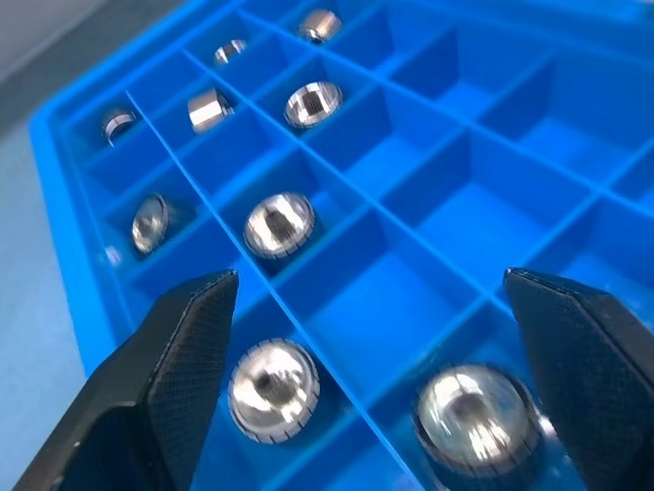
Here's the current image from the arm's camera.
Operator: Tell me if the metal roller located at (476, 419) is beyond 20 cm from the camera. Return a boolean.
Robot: False
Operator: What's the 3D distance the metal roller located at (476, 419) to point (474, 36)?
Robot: 17.5 cm.
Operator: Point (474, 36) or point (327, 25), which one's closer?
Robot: Point (474, 36).
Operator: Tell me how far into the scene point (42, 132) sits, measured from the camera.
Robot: 26.4 cm.
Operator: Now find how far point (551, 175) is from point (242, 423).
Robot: 13.8 cm.
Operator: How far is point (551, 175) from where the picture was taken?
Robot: 13.7 cm.
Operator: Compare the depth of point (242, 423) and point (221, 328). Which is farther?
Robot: Point (242, 423).
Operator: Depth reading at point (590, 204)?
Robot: 12.7 cm.
